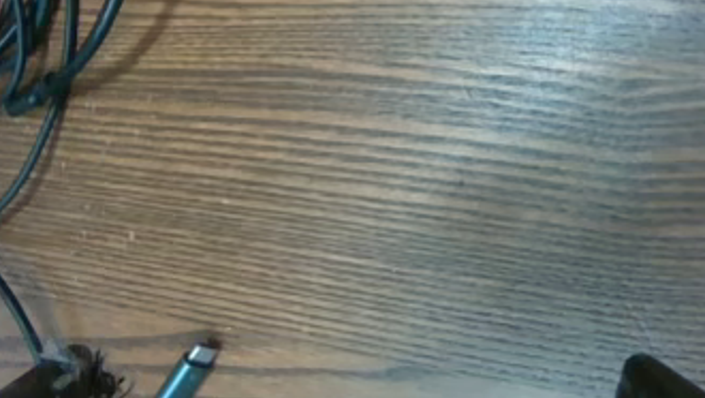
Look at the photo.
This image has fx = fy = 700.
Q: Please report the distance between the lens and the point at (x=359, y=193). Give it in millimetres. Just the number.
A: 218
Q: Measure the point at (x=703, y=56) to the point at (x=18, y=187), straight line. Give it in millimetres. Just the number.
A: 238
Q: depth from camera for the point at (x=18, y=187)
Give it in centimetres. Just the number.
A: 26.6
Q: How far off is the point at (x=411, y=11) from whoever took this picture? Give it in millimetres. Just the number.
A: 201
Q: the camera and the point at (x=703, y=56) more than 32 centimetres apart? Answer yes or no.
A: No
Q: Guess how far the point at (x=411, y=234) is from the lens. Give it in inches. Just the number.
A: 8.4
